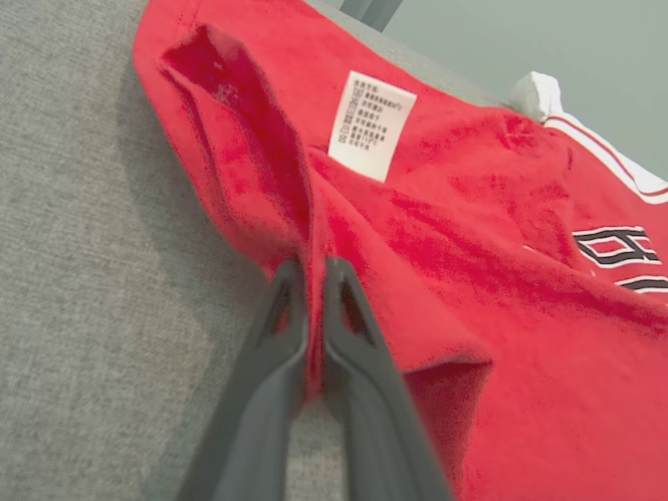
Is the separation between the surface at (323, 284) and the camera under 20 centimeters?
Yes
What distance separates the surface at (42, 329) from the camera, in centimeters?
I'd estimate 10.1 centimeters.
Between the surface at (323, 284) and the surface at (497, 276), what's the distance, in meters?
Best guess: 0.106 meters.
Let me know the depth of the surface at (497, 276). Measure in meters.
Looks like 0.183 meters.
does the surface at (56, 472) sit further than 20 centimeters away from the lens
No
